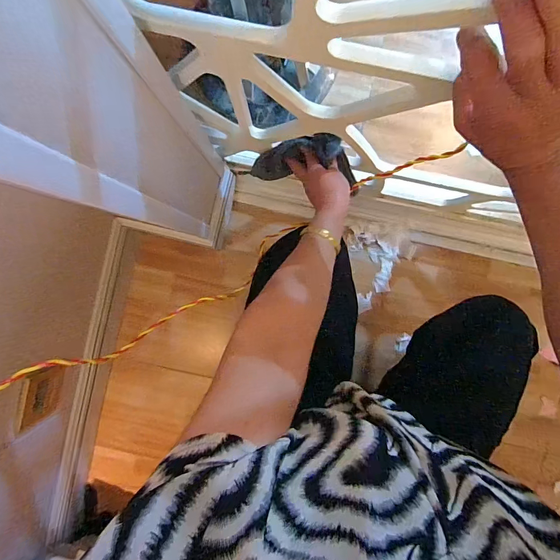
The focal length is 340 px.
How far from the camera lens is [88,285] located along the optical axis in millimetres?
683

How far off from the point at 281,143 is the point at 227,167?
167 mm

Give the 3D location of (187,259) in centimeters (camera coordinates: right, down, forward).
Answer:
(-21.0, -4.6, 78.3)

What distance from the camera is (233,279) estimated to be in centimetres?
80.3

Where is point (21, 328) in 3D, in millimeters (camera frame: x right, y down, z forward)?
(-446, 83, 594)

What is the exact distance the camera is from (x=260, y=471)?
0.229 meters

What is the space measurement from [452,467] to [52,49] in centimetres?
43.1

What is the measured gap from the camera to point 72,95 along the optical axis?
0.247 meters

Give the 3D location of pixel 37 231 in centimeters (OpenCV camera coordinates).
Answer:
(-40.8, -8.2, 58.0)

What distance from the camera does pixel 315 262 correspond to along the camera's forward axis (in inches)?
17.24

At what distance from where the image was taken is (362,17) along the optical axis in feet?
0.844

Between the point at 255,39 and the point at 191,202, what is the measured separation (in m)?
0.295

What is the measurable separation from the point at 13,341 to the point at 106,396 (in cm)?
27.3

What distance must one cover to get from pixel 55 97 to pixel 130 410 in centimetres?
74.1

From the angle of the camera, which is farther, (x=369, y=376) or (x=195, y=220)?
(x=369, y=376)

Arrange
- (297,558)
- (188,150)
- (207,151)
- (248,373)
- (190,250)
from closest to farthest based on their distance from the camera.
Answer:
(297,558)
(248,373)
(188,150)
(207,151)
(190,250)

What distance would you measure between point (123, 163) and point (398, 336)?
685 mm

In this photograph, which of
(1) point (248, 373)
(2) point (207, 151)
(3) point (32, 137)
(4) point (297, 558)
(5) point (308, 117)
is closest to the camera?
(4) point (297, 558)

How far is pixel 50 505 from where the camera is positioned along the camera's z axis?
2.364 feet

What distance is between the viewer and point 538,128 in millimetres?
255

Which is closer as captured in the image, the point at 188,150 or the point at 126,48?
the point at 126,48

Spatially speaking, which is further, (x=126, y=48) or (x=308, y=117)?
(x=308, y=117)

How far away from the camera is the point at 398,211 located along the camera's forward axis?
0.759 metres
